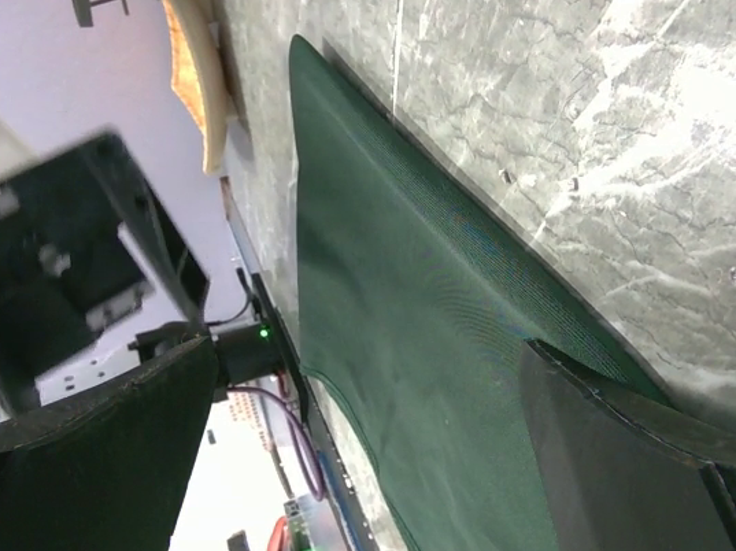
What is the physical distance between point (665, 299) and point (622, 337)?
0.053ft

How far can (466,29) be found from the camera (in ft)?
0.474

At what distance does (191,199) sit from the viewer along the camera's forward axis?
80.5 cm

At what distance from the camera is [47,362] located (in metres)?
0.305

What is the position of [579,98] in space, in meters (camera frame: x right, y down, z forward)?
(0.045, -0.037, 0.112)

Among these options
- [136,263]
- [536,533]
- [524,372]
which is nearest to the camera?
[524,372]

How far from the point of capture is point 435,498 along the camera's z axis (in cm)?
25.3

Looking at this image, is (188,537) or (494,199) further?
(188,537)

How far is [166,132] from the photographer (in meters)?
0.721

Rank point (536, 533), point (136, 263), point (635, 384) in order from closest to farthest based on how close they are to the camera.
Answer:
1. point (635, 384)
2. point (536, 533)
3. point (136, 263)

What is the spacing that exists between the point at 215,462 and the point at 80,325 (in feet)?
7.515

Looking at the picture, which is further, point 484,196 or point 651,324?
point 484,196

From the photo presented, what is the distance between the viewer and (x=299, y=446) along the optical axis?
27.04 inches

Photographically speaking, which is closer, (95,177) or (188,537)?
(95,177)

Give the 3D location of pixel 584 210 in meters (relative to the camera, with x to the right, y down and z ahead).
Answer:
(0.048, -0.015, 0.119)

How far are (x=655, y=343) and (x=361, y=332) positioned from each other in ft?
0.633

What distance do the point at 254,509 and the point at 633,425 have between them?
9.148 feet

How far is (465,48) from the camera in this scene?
0.483ft

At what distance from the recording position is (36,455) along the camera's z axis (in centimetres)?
7.6

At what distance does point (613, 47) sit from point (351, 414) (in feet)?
0.987

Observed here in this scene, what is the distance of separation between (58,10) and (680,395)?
0.701 meters

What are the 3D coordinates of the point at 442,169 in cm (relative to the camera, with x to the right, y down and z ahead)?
(2.4, -3.5, 17.6)

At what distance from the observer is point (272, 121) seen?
0.399 metres
